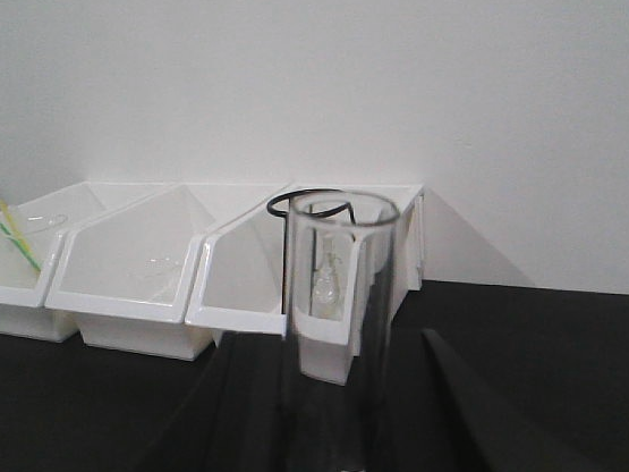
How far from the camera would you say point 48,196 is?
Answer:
Approx. 725 mm
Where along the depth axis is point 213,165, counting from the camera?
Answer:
Approx. 703 mm
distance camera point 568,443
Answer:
Approx. 382 mm
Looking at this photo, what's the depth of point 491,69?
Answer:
Approx. 542 mm
